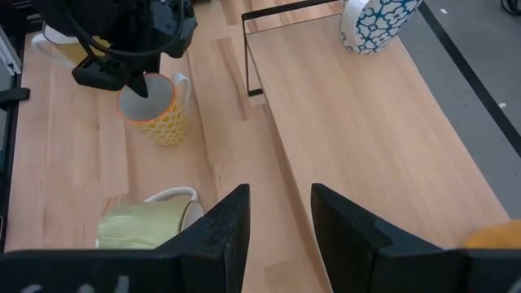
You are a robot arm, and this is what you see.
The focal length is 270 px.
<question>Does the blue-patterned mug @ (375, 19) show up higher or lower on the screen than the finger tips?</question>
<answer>The blue-patterned mug @ (375, 19) is higher in the image.</answer>
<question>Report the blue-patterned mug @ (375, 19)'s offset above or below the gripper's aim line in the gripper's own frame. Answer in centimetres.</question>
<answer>The gripper should go 8.7 cm up.</answer>
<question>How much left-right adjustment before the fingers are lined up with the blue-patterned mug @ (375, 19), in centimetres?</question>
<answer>Looks like 11.4 cm right.</answer>
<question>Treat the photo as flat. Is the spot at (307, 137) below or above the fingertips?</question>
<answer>The spot at (307, 137) appears above the fingertips in the photo.</answer>
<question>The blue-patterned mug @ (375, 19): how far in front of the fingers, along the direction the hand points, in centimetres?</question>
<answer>About 21.7 cm along the axis.</answer>
